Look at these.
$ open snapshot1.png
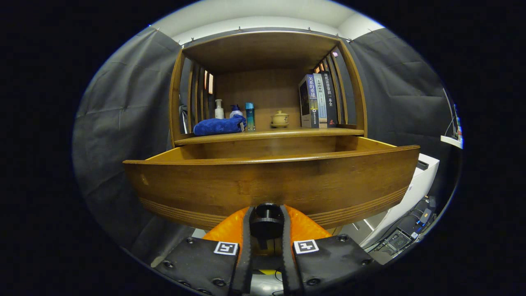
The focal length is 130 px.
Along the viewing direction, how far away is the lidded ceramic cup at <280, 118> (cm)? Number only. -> 63.2
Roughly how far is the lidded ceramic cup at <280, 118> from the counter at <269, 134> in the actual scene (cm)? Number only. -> 30.8
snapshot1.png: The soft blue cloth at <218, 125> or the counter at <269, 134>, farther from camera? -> soft blue cloth
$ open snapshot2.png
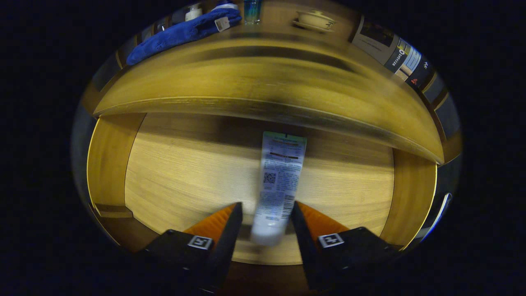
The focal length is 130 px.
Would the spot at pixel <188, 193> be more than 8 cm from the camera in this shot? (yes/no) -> yes
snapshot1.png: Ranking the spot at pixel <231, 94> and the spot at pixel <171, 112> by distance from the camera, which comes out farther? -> spot at pixel <231, 94>
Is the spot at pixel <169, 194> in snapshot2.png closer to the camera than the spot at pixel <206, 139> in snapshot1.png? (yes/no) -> yes
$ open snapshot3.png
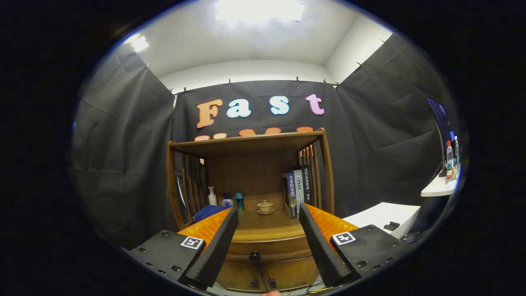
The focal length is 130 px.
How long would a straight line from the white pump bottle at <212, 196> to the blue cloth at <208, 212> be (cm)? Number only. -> 17.6
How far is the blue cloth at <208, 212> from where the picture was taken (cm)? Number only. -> 57.0
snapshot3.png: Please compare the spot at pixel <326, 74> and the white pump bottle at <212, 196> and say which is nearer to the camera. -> white pump bottle at <212, 196>
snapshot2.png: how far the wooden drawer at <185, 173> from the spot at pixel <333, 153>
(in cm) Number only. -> 18.5
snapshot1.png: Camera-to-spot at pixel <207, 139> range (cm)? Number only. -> 36.3
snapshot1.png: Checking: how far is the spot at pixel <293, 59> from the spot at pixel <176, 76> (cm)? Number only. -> 55.0
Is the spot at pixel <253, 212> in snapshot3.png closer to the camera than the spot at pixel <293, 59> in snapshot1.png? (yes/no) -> no
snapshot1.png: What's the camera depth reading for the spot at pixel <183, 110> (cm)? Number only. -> 108.2
